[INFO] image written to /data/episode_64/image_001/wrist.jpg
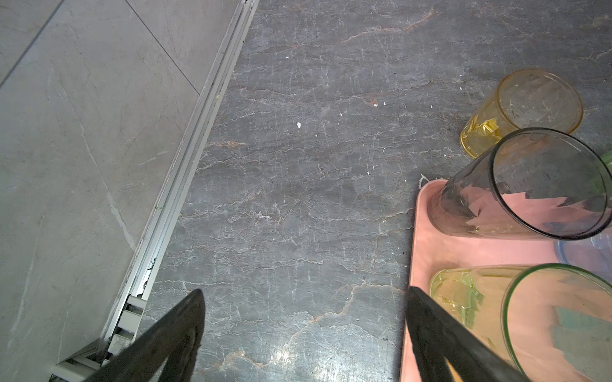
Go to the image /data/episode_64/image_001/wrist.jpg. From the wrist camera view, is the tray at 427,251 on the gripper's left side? No
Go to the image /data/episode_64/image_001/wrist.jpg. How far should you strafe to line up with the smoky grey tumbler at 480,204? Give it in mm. 149 right
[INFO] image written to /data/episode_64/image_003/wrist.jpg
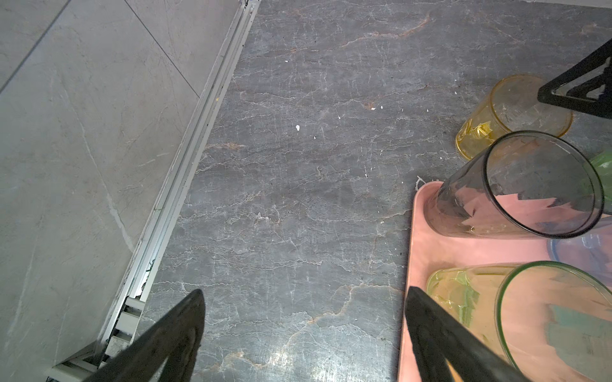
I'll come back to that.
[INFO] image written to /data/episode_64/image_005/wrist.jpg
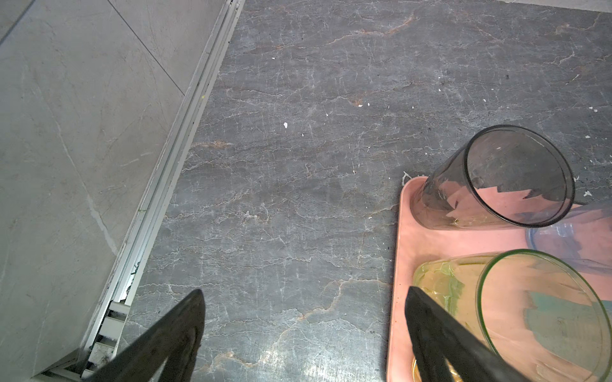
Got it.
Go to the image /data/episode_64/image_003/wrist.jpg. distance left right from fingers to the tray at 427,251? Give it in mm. 164 right
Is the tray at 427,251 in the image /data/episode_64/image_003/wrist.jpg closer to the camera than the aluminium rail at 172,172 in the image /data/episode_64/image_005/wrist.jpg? Yes
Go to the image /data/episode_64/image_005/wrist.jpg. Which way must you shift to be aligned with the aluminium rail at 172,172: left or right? left
